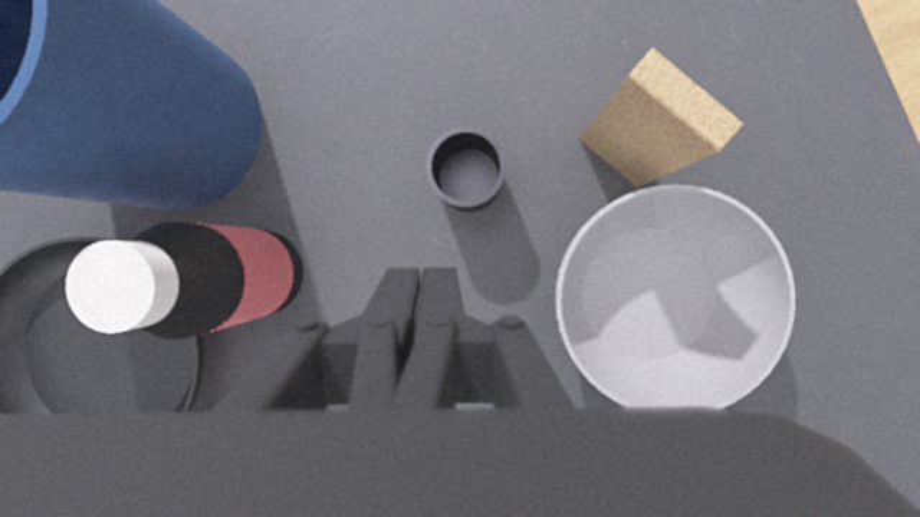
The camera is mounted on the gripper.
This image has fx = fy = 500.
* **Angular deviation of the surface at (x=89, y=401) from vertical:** 90°
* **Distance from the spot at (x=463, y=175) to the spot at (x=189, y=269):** 138mm
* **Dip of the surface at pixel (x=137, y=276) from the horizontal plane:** 0°
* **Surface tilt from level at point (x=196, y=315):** 65°
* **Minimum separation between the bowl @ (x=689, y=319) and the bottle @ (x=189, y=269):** 131mm
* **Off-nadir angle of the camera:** 4°
